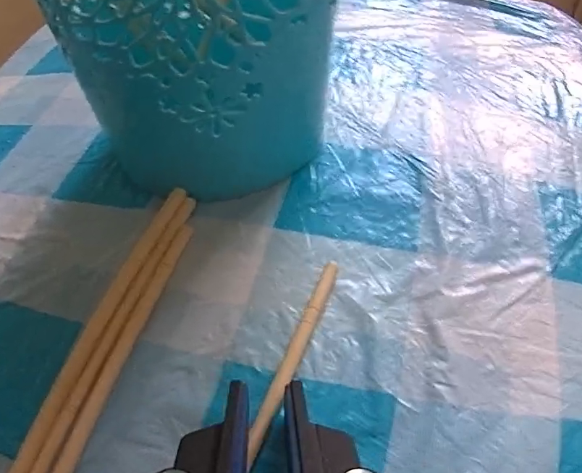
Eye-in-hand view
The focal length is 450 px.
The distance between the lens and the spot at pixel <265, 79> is 5.7 in.
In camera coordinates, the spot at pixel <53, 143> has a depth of 8.7 in.
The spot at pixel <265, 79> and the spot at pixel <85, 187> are 4.1 in apart.
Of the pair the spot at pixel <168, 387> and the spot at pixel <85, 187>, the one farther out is the spot at pixel <85, 187>.
